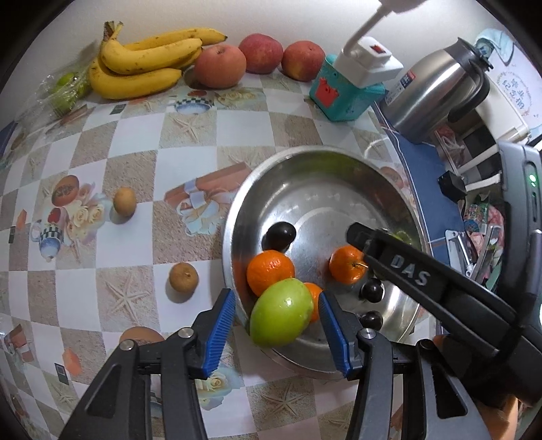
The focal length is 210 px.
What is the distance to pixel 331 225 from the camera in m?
0.221

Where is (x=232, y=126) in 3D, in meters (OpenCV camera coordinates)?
(-0.050, -0.133, 0.219)

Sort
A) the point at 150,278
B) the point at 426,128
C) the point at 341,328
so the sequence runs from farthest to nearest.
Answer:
the point at 426,128 > the point at 150,278 > the point at 341,328

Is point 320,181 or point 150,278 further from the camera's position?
point 320,181

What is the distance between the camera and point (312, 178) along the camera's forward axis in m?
0.221

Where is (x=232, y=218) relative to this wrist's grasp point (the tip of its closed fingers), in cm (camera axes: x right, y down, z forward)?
(-3.3, -5.0, 3.1)

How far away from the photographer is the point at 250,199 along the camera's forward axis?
0.175 meters

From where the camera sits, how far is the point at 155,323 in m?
0.152

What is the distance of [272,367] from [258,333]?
0.315 feet

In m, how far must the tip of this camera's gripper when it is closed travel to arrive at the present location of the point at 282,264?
0.036

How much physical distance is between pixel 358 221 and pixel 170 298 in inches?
8.54

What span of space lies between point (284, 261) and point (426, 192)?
317 millimetres

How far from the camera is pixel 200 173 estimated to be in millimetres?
195

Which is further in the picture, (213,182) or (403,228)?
(403,228)

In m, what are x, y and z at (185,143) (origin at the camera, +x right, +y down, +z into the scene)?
(-0.099, -0.106, 0.198)

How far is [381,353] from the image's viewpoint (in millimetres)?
62

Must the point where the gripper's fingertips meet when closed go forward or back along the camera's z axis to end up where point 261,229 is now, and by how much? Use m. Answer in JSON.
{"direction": "forward", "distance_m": 0.065}

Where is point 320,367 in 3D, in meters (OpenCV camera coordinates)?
(0.040, 0.112, 0.152)

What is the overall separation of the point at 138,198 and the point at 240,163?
11.4 centimetres

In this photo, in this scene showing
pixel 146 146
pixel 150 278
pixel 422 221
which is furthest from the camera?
pixel 422 221

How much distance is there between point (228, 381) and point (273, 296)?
4.70 inches

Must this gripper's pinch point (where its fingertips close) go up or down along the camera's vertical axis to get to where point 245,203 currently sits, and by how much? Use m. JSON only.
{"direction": "up", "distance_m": 0.063}

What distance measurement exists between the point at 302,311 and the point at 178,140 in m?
0.212

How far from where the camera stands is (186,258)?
0.175 metres

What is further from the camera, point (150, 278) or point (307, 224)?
point (307, 224)

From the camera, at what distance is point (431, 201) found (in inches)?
11.66

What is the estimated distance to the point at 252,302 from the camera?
16.2cm
